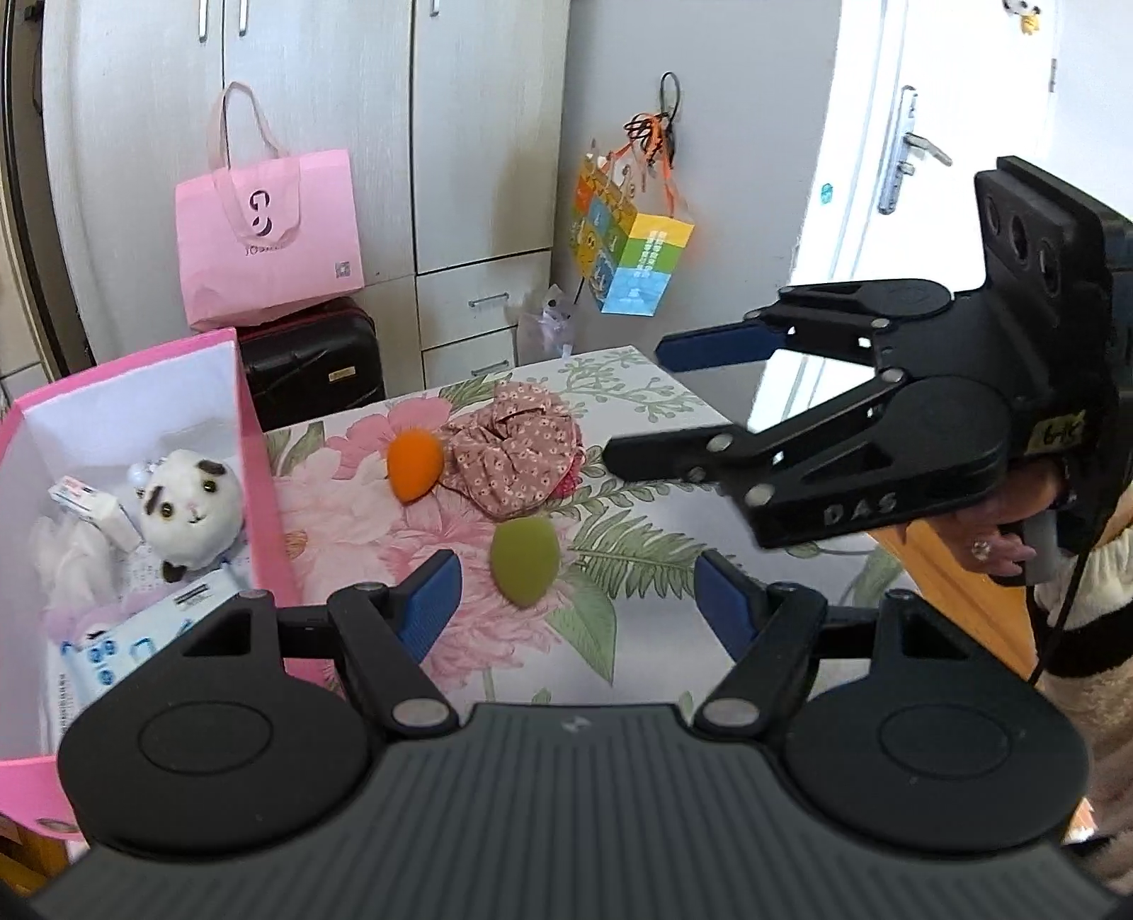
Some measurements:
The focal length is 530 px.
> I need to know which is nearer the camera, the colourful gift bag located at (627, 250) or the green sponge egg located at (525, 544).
the green sponge egg
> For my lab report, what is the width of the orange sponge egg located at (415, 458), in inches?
1.5 in
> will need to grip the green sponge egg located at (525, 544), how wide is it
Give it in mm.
40 mm
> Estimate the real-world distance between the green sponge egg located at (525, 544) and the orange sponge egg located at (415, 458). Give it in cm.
10.3 cm
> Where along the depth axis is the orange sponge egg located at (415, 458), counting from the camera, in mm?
344 mm
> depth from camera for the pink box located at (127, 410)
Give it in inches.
11.2 in
